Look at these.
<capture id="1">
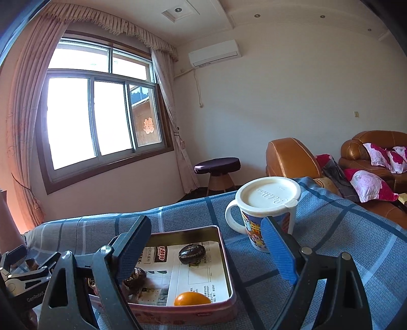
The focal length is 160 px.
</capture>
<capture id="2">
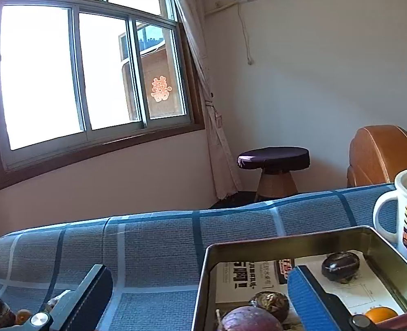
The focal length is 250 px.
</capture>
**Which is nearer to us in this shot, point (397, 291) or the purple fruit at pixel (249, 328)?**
The purple fruit at pixel (249, 328).

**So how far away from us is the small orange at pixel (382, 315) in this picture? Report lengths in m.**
Around 0.13 m.

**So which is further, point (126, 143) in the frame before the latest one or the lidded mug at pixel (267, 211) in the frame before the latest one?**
Point (126, 143) in the frame before the latest one.

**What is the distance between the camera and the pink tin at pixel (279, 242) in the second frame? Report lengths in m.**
Around 0.26 m.

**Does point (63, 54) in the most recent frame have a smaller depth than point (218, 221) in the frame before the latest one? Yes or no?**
No.

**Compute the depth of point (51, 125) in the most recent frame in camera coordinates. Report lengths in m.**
Around 1.21 m.

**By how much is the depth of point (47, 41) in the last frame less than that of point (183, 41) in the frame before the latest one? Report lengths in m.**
0.84 m.

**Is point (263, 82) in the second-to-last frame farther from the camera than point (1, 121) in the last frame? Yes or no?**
Yes.

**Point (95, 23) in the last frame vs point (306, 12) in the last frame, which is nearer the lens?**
Point (95, 23) in the last frame.

